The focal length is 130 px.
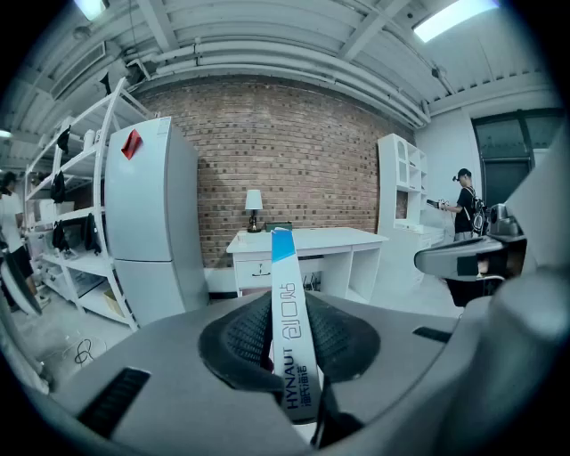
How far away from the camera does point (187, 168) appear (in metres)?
0.92

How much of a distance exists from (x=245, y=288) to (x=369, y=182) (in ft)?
6.61

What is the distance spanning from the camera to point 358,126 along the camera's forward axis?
1.56 meters

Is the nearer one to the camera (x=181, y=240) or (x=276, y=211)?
(x=181, y=240)

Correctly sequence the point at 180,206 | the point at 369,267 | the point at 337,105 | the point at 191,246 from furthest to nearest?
the point at 337,105
the point at 369,267
the point at 191,246
the point at 180,206

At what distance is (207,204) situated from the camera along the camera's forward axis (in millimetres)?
1261

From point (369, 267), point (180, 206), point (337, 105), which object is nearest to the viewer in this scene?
point (180, 206)

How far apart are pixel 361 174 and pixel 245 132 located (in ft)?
5.13

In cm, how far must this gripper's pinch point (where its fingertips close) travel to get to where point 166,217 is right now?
93.2

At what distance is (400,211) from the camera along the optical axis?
74.27 inches

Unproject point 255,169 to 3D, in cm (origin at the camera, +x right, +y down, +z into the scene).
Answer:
(-31.9, -60.1, 133.3)

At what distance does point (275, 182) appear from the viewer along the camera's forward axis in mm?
1404

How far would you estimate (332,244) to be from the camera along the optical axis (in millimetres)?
917

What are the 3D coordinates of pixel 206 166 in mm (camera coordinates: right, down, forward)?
(-821, -628, 1206)

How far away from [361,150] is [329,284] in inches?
72.07

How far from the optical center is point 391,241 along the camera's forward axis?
1537mm

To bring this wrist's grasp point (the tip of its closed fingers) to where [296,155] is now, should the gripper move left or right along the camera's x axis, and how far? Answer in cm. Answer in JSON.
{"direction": "right", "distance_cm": 11.2}

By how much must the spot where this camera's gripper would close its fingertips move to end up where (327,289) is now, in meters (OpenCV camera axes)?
(0.461, 0.659, 1.283)

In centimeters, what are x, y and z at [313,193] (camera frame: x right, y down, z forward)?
(32.1, -38.5, 152.4)

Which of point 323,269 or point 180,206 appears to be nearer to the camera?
point 180,206

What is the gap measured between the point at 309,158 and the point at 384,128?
168.5 cm

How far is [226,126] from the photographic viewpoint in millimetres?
1183

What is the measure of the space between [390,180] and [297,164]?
131.1 centimetres

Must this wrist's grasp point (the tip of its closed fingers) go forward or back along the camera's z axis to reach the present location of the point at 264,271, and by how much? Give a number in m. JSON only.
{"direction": "forward", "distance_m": 0.768}

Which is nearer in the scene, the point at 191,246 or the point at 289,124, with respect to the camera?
the point at 191,246

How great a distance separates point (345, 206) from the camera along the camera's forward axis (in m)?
1.65

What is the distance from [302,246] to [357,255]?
0.89 meters
